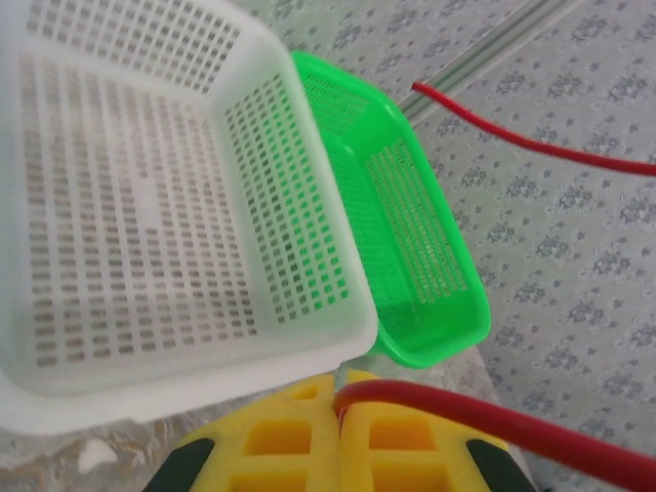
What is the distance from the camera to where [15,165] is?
0.28m

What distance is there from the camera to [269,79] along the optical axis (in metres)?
0.42

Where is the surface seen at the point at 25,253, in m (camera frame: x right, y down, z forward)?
(-0.203, 0.005, 0.262)

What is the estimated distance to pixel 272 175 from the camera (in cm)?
40.1

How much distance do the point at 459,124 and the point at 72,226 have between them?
0.68 m

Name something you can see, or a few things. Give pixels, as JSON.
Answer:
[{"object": "red cable", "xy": [492, 420]}]

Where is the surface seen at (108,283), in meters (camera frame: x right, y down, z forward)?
(-0.165, 0.027, 0.292)

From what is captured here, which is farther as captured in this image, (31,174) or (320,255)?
(320,255)

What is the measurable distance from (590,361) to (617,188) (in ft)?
0.90

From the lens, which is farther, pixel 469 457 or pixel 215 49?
pixel 215 49

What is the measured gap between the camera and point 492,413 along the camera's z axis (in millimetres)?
56

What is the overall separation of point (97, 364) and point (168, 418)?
6.4 cm

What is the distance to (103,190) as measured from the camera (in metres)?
0.32

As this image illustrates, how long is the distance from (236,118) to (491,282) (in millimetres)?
531

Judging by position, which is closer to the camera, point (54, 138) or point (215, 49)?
point (54, 138)

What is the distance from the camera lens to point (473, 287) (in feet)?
1.76

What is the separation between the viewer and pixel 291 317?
1.213 ft

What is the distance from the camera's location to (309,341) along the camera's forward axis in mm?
336
